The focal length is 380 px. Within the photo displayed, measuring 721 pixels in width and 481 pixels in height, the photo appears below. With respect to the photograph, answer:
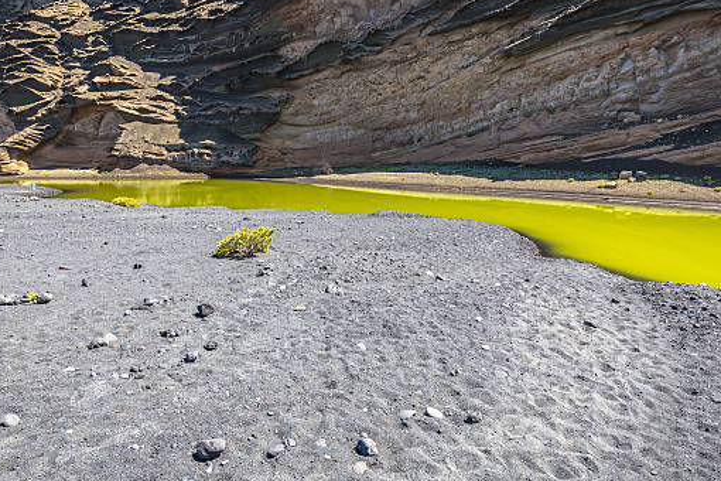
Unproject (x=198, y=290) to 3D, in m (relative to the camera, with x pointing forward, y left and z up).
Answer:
(7.32, 3.22, -0.98)

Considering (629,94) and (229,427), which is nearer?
(229,427)

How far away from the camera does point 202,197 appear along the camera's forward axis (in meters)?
28.5

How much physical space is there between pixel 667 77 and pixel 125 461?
116ft

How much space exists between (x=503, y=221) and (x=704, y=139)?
1649cm

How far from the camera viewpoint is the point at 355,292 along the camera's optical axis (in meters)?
7.66

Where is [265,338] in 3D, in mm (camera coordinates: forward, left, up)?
(5576, 1435, -1454)

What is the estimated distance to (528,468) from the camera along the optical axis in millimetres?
3571

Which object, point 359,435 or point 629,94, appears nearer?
point 359,435

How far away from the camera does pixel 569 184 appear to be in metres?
25.7

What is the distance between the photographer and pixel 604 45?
28.5 metres

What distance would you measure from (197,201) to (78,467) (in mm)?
25087

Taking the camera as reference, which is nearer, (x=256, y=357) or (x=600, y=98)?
(x=256, y=357)

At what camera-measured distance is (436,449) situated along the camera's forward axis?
3703mm

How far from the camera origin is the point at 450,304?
282 inches

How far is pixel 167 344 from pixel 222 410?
5.87 ft

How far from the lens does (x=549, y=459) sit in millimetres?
3715

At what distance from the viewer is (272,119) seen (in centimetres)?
4514

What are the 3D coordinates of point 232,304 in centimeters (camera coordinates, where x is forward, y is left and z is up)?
(672, 233, -115)

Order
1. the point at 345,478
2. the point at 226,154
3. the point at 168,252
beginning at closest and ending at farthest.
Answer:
the point at 345,478
the point at 168,252
the point at 226,154

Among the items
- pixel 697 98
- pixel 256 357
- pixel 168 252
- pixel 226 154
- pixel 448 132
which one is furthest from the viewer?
pixel 226 154

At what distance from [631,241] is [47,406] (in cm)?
1570

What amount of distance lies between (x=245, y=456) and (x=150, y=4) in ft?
234
